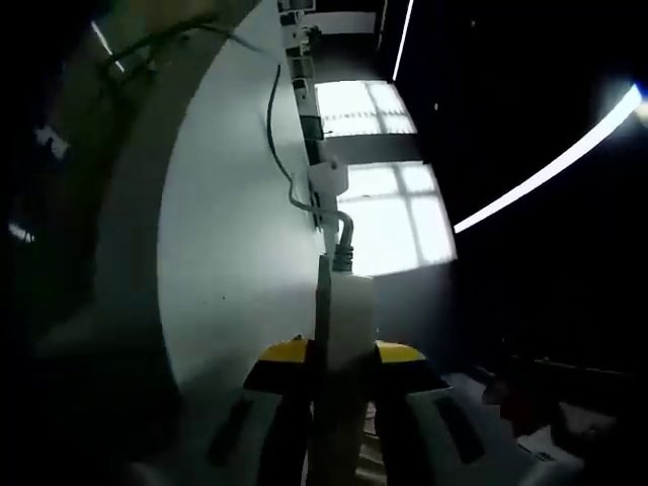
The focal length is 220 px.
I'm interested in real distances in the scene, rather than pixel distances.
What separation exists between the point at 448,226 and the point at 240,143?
10.062 ft

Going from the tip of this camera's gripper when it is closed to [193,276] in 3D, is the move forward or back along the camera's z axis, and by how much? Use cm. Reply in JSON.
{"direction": "back", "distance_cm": 2.4}

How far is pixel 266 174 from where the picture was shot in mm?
317

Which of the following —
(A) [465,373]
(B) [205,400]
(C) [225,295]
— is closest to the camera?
(B) [205,400]

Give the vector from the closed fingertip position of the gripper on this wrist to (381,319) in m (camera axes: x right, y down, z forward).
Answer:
(0.524, 0.889, 2.324)

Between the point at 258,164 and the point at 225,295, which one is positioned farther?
the point at 258,164

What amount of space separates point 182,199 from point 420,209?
9.875ft

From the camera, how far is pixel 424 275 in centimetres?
258.9

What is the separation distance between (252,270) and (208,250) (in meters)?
0.090

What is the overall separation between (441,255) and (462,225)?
50.3cm

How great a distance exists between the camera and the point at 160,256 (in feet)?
0.240

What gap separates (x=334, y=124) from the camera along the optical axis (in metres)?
3.125

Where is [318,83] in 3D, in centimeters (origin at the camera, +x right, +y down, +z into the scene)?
(-40.7, -322.5, 343.4)

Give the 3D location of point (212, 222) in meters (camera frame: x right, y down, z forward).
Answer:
(-0.090, -0.014, 0.132)

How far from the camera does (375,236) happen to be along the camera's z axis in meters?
2.667

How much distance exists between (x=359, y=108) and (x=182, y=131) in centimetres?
397.8

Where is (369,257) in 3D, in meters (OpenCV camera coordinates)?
(0.376, 0.187, 2.603)

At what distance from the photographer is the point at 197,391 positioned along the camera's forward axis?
0.236 ft

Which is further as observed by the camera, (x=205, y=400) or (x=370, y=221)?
(x=370, y=221)

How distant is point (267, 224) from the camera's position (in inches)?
11.65

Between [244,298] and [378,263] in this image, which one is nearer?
[244,298]

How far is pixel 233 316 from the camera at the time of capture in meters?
0.142

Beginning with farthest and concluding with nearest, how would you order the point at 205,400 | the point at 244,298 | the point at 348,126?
the point at 348,126
the point at 244,298
the point at 205,400

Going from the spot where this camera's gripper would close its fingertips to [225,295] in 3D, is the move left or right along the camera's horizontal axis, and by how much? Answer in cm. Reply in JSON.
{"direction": "left", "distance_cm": 8.0}

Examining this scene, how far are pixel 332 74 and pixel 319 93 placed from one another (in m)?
0.865

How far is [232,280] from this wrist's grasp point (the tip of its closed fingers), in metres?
0.090

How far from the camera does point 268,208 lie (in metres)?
0.314
